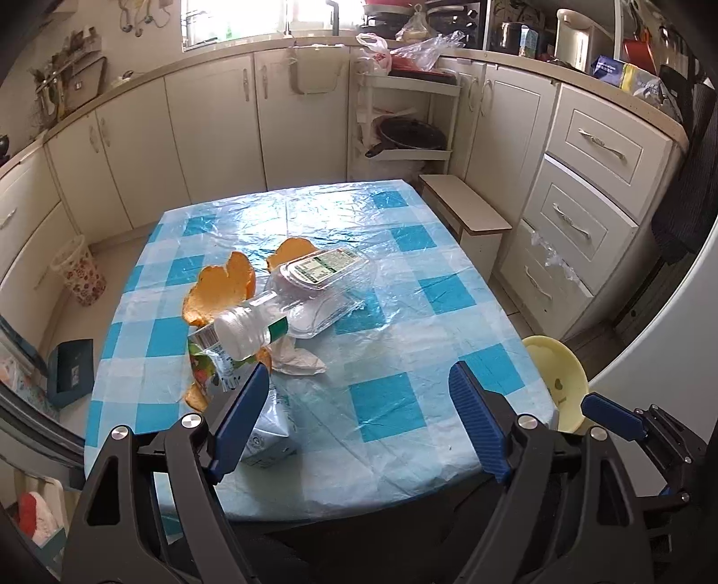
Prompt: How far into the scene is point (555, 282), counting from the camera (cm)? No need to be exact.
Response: 62 centimetres or so.

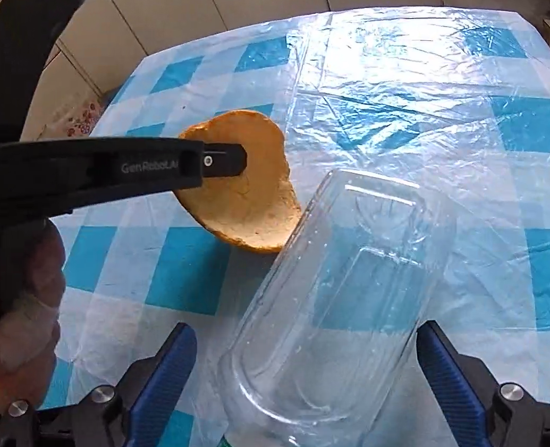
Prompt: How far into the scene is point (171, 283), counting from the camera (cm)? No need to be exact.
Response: 20 centimetres or so.

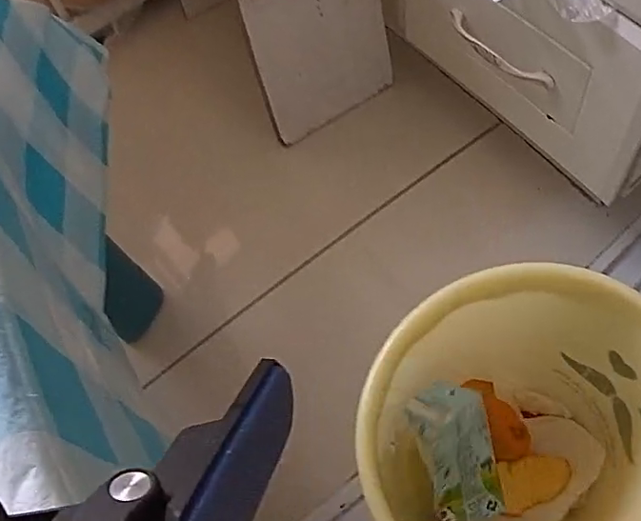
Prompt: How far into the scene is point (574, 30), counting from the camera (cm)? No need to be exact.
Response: 43 centimetres or so.

